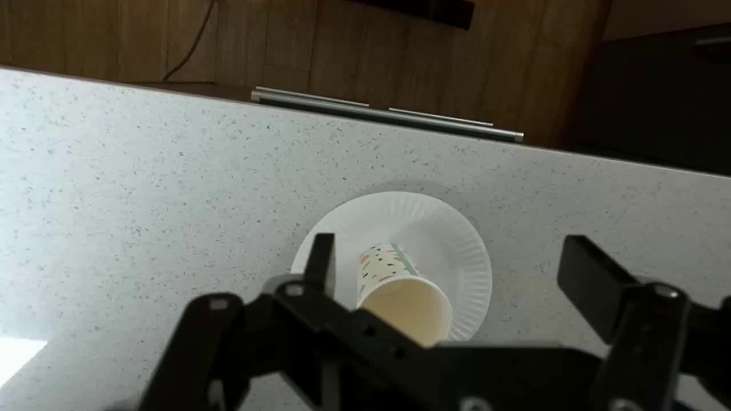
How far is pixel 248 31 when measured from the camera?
4.076 feet

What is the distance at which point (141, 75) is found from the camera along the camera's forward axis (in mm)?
1259

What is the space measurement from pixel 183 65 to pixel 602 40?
4.206 ft

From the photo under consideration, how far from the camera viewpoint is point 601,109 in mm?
1244

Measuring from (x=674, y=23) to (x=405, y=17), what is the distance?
0.689 meters

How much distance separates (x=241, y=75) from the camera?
127.5cm

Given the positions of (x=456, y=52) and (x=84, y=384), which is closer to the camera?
(x=84, y=384)

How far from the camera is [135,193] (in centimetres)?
40.5

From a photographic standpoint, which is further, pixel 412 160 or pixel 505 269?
pixel 505 269

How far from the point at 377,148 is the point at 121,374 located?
374mm

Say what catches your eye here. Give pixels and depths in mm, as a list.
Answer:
- speckled pale-grey bench (171,182): 406 mm

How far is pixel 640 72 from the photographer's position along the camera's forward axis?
1.112 meters

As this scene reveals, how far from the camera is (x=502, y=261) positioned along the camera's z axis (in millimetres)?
479

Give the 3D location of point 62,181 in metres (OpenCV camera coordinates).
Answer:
(-0.286, -0.024, 0.394)

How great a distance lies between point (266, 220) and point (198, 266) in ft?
0.285

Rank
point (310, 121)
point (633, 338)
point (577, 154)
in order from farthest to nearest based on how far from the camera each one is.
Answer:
point (577, 154), point (310, 121), point (633, 338)

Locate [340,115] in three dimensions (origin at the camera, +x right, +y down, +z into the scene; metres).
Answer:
(-0.029, -0.102, 0.466)

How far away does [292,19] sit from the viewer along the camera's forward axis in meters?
1.239
